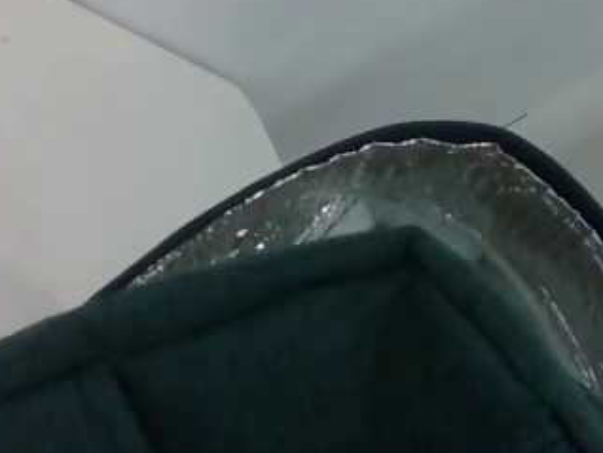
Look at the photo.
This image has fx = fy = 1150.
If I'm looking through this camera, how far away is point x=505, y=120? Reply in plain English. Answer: Depth: 117.0 centimeters.
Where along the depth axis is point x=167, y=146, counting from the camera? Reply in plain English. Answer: Somewhere near 62.1 centimeters.
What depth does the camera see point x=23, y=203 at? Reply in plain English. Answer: It's about 44.6 centimeters away.
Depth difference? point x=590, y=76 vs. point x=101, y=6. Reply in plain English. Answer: It's 54.5 centimeters farther away.
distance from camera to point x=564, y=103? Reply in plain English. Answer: Maybe 121.3 centimeters.
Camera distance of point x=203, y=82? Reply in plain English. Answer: It's roughly 73.3 centimeters from the lens.
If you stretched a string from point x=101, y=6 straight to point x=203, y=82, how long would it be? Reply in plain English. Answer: It comes to 12.7 centimeters.
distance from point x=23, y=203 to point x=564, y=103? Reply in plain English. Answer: They're about 86.6 centimeters apart.
